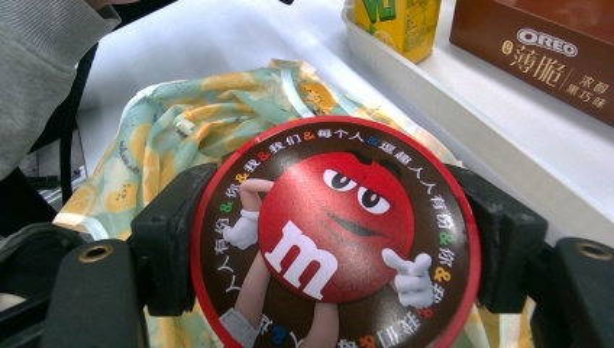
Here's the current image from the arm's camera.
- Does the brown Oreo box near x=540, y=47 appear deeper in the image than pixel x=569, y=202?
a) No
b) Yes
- b) Yes
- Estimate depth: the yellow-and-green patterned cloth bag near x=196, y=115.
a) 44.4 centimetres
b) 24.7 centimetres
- b) 24.7 centimetres
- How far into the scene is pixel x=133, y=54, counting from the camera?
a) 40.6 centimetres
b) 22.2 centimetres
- a) 40.6 centimetres
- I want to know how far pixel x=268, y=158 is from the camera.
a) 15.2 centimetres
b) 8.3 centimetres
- b) 8.3 centimetres
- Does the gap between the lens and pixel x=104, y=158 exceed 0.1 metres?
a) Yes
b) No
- a) Yes
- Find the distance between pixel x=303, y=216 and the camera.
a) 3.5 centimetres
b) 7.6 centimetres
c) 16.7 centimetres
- b) 7.6 centimetres
